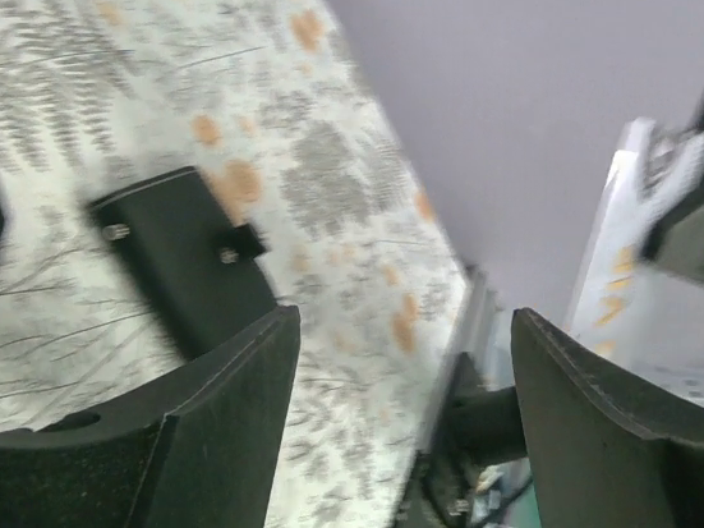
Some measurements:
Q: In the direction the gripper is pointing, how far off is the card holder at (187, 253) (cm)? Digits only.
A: 9.1
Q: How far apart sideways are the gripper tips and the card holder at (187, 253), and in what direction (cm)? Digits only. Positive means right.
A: -11.1
